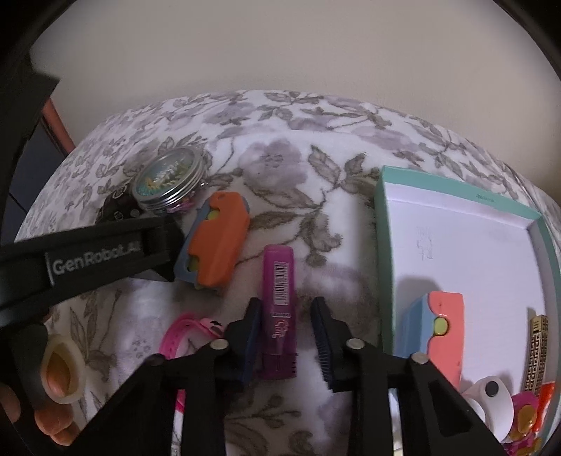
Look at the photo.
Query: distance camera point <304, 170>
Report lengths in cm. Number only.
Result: 17.8
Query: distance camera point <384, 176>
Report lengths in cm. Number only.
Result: 14.0
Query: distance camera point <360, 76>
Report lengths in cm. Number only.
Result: 22.3
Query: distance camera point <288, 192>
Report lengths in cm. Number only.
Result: 16.8
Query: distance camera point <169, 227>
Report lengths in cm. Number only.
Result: 12.8
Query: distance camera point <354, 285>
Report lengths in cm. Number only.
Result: 12.8
